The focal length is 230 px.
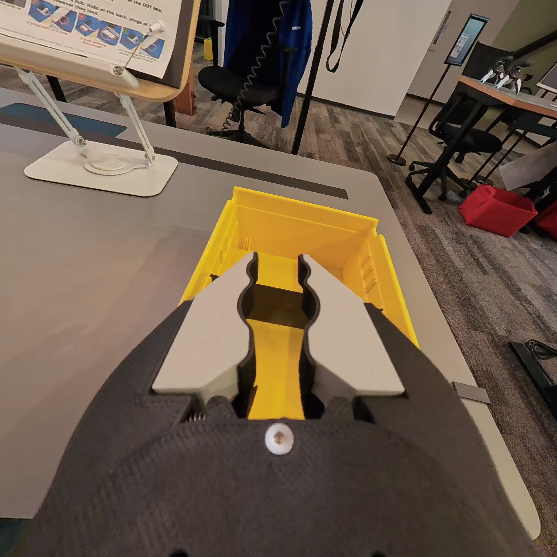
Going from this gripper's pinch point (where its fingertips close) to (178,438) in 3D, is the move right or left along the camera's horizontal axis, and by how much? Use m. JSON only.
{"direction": "left", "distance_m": 0.022}

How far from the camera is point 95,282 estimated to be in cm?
30.3

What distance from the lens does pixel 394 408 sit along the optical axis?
59mm

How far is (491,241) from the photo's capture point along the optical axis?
79.49 inches

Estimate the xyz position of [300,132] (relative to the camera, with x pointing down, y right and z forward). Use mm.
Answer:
(-1182, 182, 1888)

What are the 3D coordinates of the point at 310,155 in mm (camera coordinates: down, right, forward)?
(-1294, 334, 2461)

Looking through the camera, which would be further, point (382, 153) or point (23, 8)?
point (382, 153)

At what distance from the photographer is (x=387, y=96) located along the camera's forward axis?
382.1cm

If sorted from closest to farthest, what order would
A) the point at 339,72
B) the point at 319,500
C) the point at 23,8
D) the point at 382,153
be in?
the point at 319,500 < the point at 23,8 < the point at 382,153 < the point at 339,72

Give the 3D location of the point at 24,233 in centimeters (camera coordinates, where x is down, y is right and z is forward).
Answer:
(-6.4, -36.0, 33.1)

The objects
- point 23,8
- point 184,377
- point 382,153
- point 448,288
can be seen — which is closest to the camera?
point 184,377

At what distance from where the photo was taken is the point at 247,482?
0.044 metres

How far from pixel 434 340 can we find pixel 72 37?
656mm

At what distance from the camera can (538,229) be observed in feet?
7.708

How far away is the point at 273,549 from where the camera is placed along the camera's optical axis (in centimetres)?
3.7

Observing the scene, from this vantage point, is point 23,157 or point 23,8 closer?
point 23,8

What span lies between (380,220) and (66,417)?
0.600m

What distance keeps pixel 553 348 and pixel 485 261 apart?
0.736m

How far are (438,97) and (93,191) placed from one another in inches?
268.07

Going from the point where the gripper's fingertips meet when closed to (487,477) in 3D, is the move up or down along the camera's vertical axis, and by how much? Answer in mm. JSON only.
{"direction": "down", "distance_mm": 55}

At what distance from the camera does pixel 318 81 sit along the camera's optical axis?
12.097 ft

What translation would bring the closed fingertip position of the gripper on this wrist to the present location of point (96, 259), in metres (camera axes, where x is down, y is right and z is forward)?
(-0.011, -0.254, 0.174)

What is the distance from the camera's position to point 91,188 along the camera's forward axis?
1.376 ft

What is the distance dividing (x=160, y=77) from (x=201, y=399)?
1.402 feet

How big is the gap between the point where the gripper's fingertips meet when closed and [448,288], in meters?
1.738

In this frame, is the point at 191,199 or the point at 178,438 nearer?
the point at 178,438

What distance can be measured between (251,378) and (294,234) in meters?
0.309
